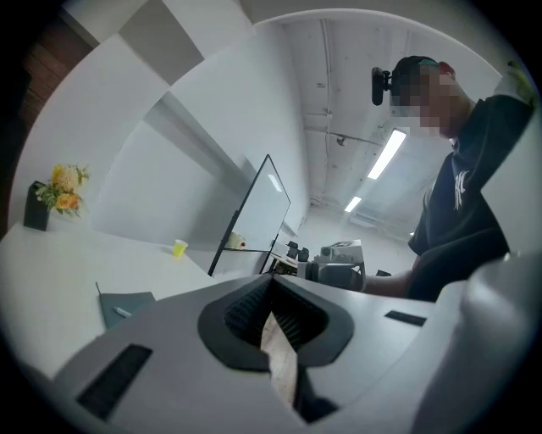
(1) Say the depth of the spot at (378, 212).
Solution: Around 151.2 inches.
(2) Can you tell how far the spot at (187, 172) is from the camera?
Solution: Around 30.9 inches.
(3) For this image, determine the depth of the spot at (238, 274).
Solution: Around 77.1 inches.
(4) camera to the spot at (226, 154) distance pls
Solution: Around 34.6 inches.
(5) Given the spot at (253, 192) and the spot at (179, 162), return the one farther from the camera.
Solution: The spot at (253, 192).
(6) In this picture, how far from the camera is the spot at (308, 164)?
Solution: Around 124.4 inches.
